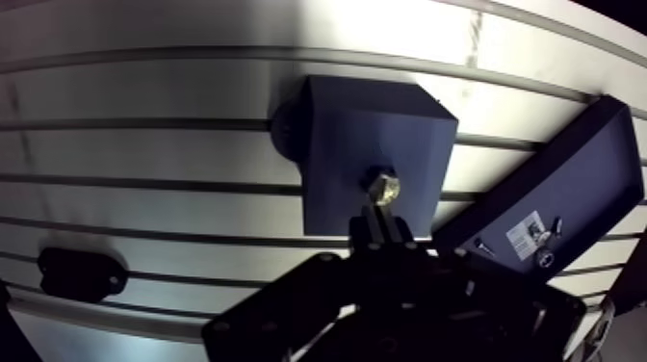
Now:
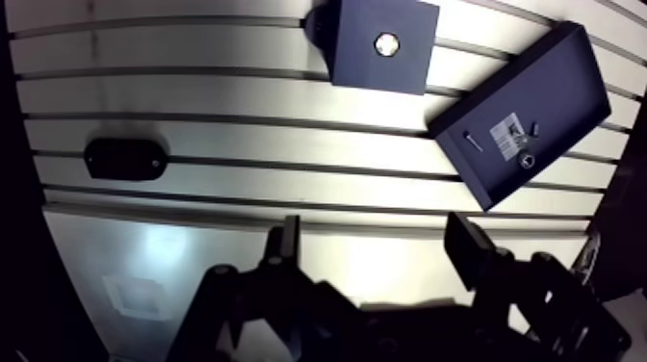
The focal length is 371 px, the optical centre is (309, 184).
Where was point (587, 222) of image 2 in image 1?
[603, 296]
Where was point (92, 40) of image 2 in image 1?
[23, 143]
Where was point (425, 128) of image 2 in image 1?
[428, 238]
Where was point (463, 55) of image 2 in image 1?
[479, 150]
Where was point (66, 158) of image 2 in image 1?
[22, 262]
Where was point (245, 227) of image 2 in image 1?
hidden
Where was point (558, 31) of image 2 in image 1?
[596, 111]
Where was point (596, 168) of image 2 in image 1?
[617, 246]
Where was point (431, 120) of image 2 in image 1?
[437, 229]
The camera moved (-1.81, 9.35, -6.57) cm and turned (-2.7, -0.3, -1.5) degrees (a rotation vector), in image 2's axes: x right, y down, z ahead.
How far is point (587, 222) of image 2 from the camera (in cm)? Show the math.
Same point in image 1: (603, 296)
Lens distortion: too large to triangulate
Estimated depth ≈ 45.3 cm
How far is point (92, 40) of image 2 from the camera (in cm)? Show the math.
Same point in image 1: (23, 143)
Lens distortion: too large to triangulate
Estimated depth ≈ 30.5 cm
